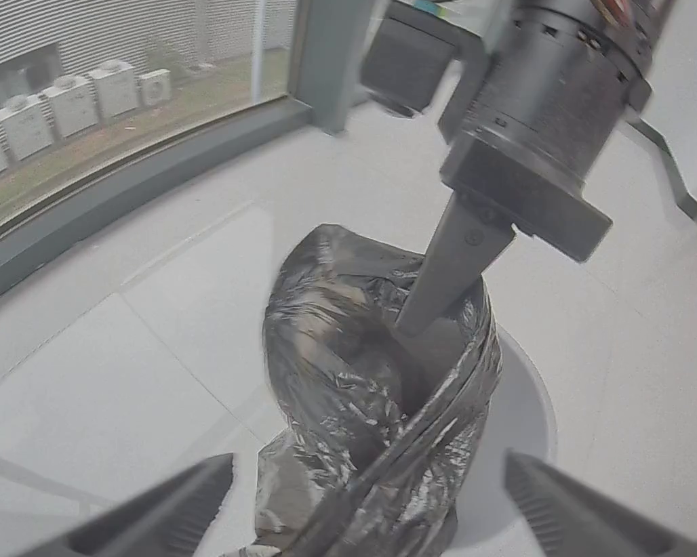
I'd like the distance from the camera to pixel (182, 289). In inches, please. 21.2 in
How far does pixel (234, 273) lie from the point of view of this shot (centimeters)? 58.0 cm
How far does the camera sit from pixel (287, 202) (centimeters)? 71.2 cm
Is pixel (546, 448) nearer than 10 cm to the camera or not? No
